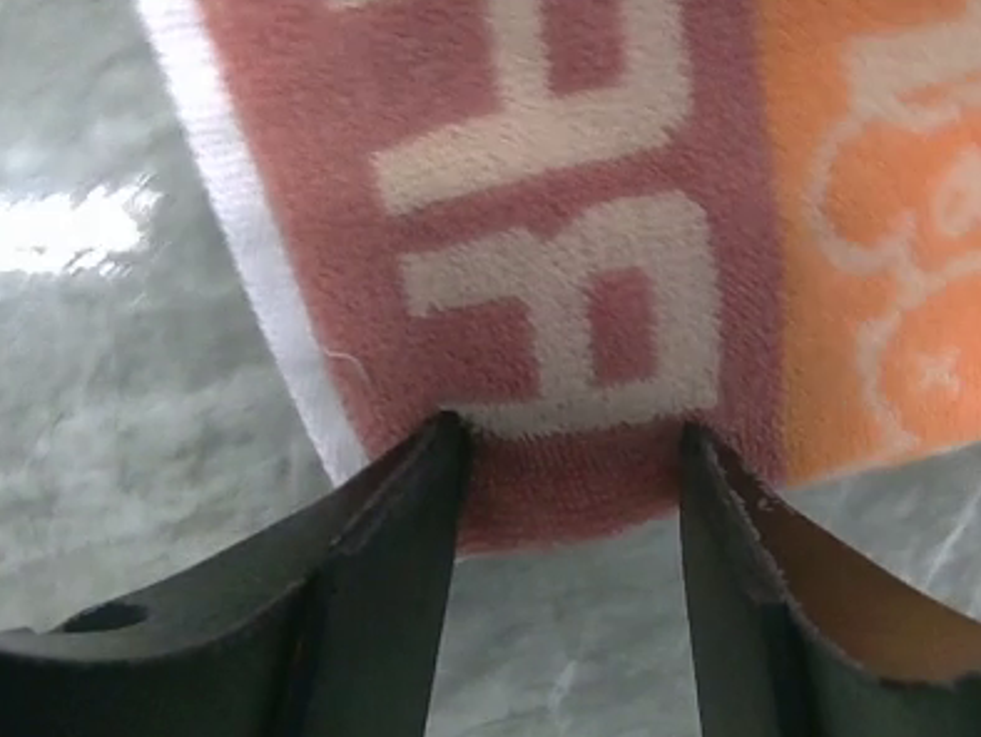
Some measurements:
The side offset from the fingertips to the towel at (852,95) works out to 1.6 inches to the right.
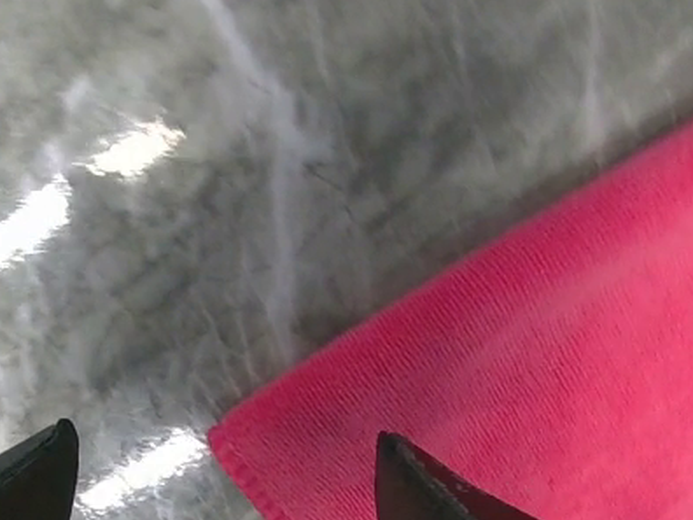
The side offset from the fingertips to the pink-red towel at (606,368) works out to 3.5 inches to the right.
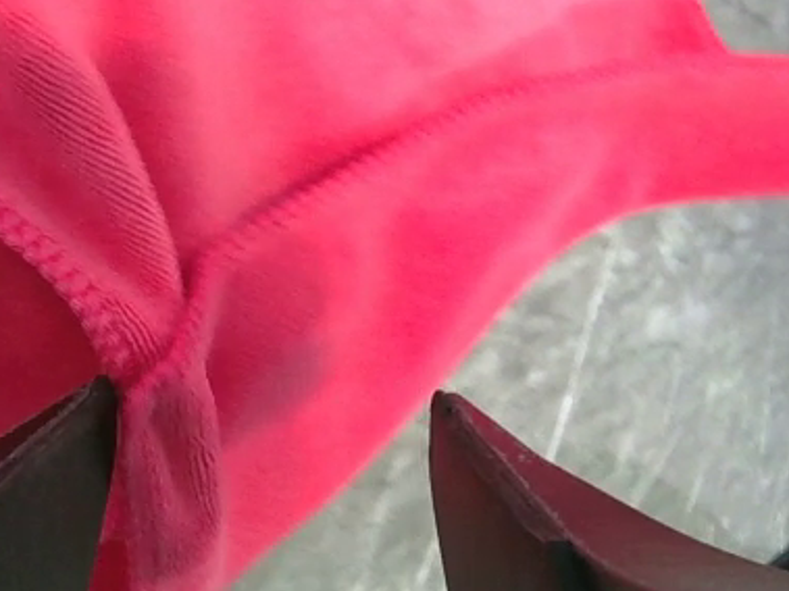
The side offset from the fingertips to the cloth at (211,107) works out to 0.6 inches to the left.
